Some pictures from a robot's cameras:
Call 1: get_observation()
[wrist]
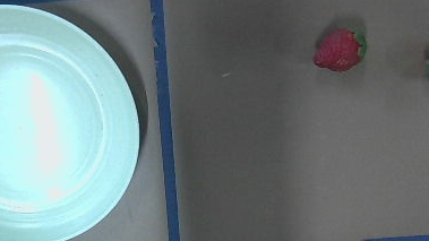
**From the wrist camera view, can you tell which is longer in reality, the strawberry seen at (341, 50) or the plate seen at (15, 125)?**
The plate

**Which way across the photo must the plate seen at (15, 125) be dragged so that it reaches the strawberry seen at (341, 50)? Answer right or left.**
Right

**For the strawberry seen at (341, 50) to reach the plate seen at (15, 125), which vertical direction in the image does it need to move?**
Down

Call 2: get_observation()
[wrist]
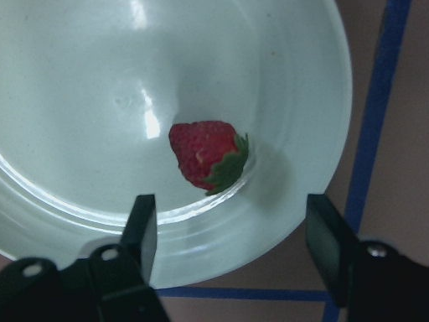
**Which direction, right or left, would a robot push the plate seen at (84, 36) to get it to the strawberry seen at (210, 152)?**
Right

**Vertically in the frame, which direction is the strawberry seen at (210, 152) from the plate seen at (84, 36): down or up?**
Down

